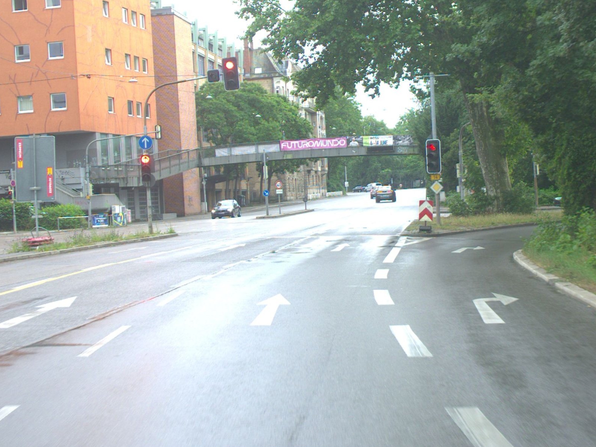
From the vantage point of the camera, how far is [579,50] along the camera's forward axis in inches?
942

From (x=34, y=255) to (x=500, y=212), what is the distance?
3305cm

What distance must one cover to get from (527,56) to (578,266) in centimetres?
906

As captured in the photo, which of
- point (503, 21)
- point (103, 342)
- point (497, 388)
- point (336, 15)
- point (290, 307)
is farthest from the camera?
point (336, 15)

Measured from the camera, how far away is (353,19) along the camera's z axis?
55.6m

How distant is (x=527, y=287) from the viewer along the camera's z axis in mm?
21674

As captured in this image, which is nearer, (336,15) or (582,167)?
(582,167)

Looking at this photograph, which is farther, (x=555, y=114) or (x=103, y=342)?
(x=555, y=114)

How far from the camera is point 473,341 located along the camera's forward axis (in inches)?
534

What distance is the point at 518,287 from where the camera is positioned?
2168 cm

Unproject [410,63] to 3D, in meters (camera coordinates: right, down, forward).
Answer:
(4.95, -6.97, 56.77)

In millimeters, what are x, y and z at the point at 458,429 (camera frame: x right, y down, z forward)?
(1063, 1357, 8570)

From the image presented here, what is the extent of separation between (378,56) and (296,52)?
499cm

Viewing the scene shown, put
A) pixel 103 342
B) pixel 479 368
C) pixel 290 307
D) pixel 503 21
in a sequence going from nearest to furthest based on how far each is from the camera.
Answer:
pixel 479 368 < pixel 103 342 < pixel 290 307 < pixel 503 21

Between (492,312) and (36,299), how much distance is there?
23.6 feet

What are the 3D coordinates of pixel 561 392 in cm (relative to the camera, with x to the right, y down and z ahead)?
(205, 131, 1008)

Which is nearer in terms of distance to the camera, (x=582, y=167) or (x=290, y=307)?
(x=290, y=307)

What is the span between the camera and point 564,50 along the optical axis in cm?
2808

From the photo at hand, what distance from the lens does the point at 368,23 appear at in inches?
2371

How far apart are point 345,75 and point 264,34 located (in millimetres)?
4413

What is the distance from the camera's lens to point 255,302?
18.9 meters

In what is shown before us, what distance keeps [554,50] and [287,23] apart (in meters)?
30.7

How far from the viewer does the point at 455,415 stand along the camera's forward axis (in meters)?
9.02
